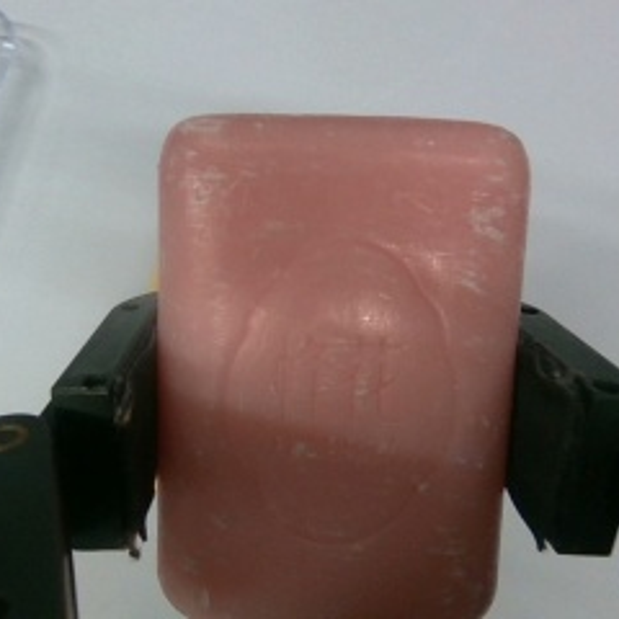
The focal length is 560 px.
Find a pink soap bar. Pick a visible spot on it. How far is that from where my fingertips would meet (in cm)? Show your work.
Where the fingertips would meet: pixel (309, 341), depth ≈ 11.2 cm
Pink soap bar: pixel (344, 220), depth ≈ 6.8 cm
Forward = object depth - fingertip depth = 6.8 - 11.2 = -4.4 cm
Right of the fingertips ≈ 0.1 cm
Down from the fingertips ≈ -1.7 cm
Straight-line distance = √(forward² + right² + down²) = √((-4.4)² + 0.1² + (-1.7)²) = 4.7 cm
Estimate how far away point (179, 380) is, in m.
0.075
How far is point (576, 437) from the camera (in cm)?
6.5
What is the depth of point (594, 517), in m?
0.068
